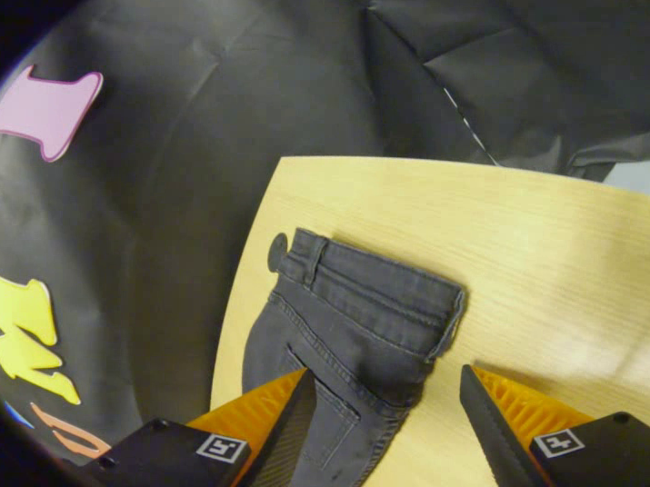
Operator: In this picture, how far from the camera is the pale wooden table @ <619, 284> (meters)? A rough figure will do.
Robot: Its depth is about 0.08 meters.
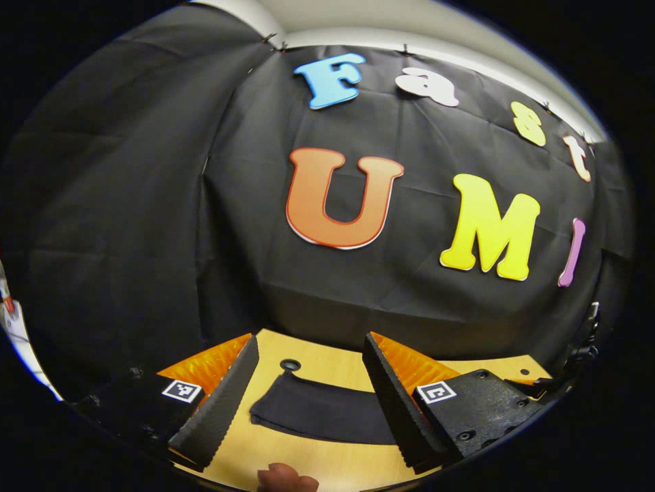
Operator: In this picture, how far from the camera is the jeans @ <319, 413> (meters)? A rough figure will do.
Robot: Its depth is about 0.31 meters.
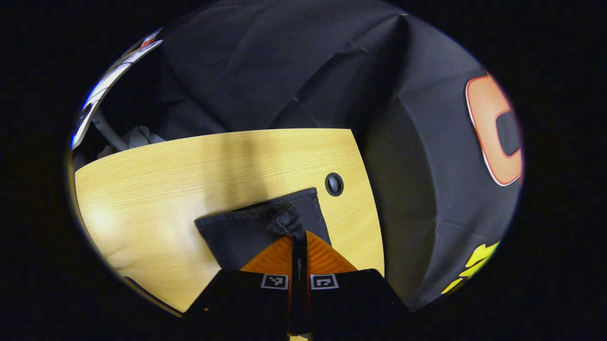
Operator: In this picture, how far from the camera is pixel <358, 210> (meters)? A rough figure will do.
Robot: Its depth is about 0.34 meters.
